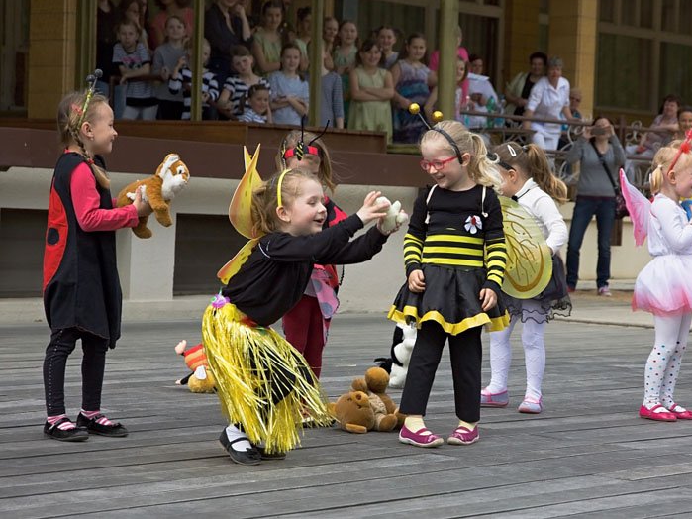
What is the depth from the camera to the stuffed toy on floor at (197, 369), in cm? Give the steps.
Edges: (199, 342), (199, 393)
Physical size across the view ≈ 27.9 cm
Size in the image = 393 − 342 = 51 px
Focal length ≈ 2510 px
Depth = focal length × physical size / size in the image = 2510 × 27.9 / 51 = 1373.1 cm
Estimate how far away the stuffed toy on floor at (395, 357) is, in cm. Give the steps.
Edges: (405, 324), (389, 387)
Physical size across the view ≈ 37.3 cm
Size in the image = √((405 − 389)² + (387 − 324)²) = 65 px
Depth = focal length × physical size / size in the image = 2510 × 37.3 / 65 = 1440.4 cm
